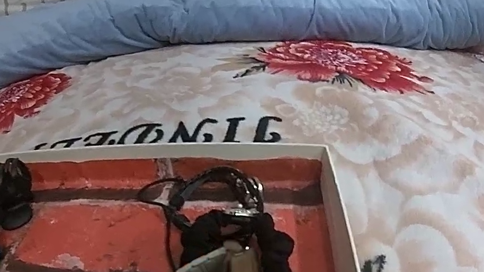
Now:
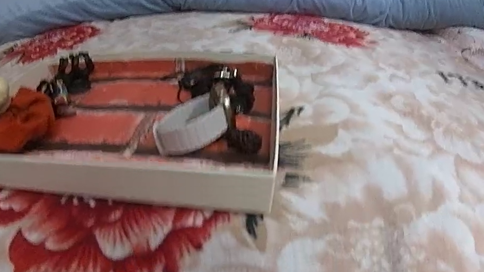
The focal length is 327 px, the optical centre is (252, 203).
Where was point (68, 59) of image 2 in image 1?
out of view
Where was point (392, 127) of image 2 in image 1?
out of view
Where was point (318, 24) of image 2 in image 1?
[348, 53]
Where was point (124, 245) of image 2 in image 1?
out of view
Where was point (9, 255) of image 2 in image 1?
out of view
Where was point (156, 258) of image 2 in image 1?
out of view
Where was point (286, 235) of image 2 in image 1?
out of view
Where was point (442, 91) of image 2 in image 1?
out of view
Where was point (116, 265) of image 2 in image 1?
out of view
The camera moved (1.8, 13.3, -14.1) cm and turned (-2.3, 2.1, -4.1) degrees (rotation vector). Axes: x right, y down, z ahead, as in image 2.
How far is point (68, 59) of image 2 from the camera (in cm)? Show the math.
Match in image 1: out of view, so can't triangulate
Estimated depth ≈ 32.9 cm
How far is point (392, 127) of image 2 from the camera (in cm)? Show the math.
Match in image 1: out of view, so can't triangulate
Estimated depth ≈ 30.6 cm
